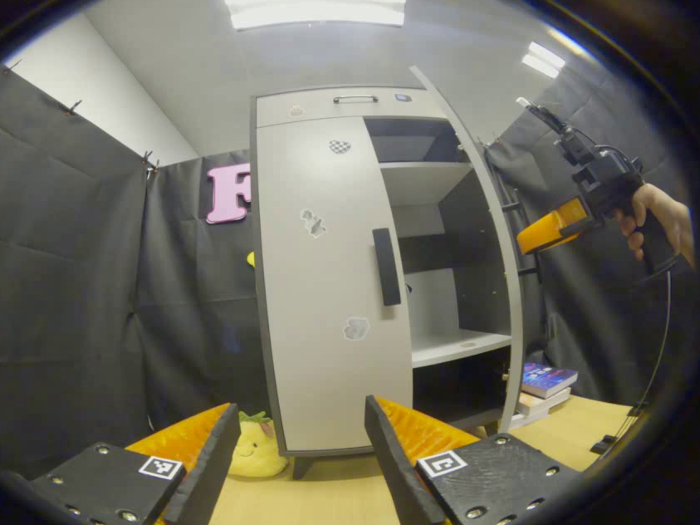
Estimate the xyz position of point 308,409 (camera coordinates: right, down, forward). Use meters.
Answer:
(-0.071, 0.339, 0.462)

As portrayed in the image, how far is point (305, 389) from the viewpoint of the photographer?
1.540 ft

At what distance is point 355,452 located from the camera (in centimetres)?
44.6

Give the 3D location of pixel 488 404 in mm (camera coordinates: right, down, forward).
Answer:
(434, 449, 599)

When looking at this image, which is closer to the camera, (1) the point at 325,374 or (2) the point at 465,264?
(1) the point at 325,374

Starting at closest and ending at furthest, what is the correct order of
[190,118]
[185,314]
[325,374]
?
[325,374] → [185,314] → [190,118]

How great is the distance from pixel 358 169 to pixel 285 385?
1.791ft

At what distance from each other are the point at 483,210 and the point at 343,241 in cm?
39.3

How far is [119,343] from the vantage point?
71.2 centimetres

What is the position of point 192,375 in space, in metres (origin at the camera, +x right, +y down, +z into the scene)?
(-0.672, 0.568, 0.917)

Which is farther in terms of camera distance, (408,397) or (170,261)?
(170,261)

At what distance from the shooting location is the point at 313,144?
0.577 meters

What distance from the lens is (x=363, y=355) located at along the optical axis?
0.488m

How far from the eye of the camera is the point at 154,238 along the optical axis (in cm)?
98.4

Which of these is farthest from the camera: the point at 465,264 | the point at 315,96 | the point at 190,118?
the point at 190,118

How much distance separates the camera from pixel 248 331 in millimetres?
1007

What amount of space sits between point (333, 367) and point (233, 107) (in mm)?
2683

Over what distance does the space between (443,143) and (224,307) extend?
1075 millimetres

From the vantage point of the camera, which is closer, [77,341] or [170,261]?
[77,341]

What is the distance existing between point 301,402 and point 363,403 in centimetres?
12.7

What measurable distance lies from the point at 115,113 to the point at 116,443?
2.199m

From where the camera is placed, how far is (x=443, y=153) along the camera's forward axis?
2.432ft

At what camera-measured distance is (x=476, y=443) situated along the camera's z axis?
0.076 metres
